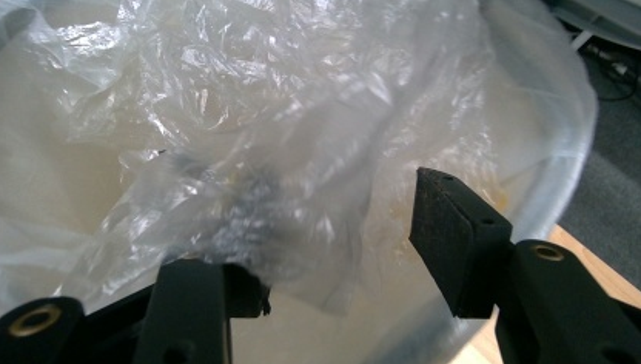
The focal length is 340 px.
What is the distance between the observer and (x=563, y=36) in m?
0.129

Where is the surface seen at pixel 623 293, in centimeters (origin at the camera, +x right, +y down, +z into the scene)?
(31.9, 11.8, 35.1)

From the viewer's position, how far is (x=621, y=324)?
0.049m

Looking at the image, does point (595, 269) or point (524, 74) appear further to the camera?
point (595, 269)

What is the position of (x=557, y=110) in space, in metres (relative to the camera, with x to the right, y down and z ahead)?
(0.088, -0.027, 0.124)

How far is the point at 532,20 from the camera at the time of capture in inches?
5.28

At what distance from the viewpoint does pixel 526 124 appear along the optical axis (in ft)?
0.432

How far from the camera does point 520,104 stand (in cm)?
13.7

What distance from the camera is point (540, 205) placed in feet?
0.337

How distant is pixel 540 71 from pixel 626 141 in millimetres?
1637

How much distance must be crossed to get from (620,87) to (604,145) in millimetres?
376

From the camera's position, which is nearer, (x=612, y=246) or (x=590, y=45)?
(x=612, y=246)

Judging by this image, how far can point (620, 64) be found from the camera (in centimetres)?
147.2

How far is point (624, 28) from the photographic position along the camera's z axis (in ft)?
0.367

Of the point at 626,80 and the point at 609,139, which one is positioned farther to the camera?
the point at 626,80

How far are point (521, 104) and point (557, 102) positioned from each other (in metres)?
0.013

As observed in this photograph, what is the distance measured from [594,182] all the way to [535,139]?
1410mm
